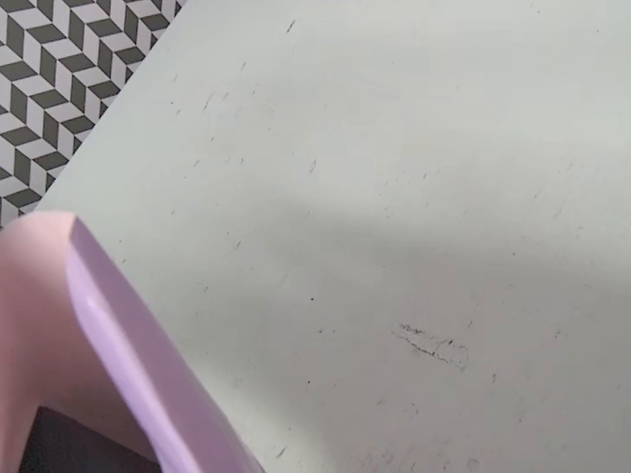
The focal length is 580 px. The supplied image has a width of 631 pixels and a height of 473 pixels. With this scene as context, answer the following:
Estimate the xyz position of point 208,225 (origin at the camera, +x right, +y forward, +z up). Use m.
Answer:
(-0.074, 0.406, 0.006)

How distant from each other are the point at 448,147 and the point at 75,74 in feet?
1.69

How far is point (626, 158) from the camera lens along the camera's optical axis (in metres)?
0.25

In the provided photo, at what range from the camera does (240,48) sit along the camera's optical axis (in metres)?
0.54

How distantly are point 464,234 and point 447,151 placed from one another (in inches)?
2.23

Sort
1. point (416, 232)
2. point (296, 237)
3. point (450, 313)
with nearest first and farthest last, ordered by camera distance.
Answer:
point (450, 313) → point (416, 232) → point (296, 237)

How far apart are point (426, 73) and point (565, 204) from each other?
14.1 centimetres

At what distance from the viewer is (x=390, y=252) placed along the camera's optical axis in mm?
295

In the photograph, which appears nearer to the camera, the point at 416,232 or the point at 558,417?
the point at 558,417

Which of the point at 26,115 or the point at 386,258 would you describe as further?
the point at 26,115

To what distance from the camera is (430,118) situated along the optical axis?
336 millimetres

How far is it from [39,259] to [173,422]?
0.04 metres

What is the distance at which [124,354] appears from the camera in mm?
92

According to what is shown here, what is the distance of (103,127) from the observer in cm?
62.9

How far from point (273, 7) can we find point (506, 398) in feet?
1.43

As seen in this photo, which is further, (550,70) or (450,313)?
(550,70)

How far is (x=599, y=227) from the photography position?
239mm

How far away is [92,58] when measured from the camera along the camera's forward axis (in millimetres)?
681

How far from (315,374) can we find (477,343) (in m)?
0.08

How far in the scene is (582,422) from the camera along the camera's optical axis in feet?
0.66

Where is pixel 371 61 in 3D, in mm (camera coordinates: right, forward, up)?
(41, 405, 113)

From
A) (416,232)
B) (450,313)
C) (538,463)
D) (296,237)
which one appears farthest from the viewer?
(296,237)

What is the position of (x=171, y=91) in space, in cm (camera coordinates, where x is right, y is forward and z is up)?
(-14.0, 57.7, 13.3)
